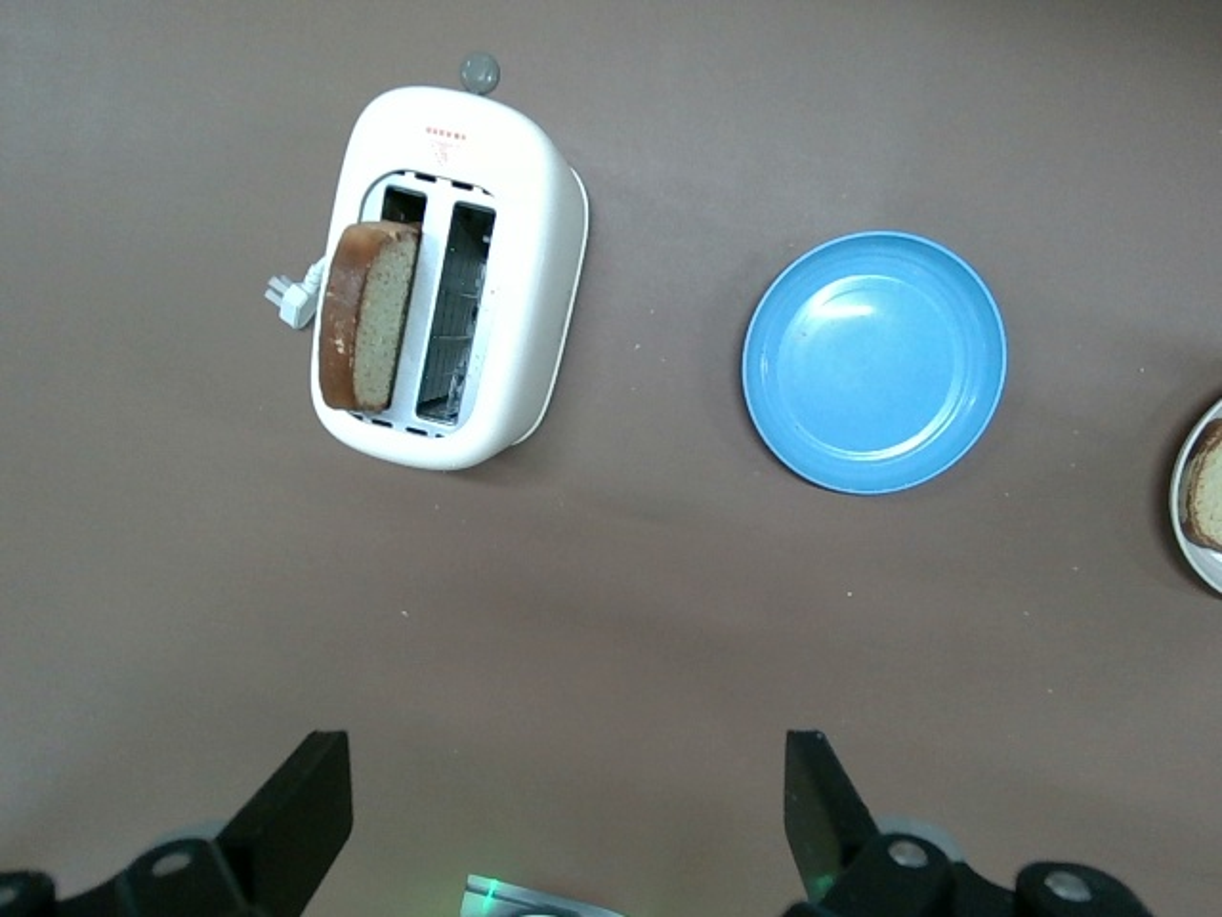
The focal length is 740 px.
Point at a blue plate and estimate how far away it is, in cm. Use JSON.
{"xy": [875, 339], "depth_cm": 57.0}
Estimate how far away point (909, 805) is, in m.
0.647
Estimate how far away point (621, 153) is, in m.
0.564
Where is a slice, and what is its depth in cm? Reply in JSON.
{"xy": [367, 297], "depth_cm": 37.9}
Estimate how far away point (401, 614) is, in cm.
64.5
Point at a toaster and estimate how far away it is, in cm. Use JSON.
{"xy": [447, 161], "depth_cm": 41.7}
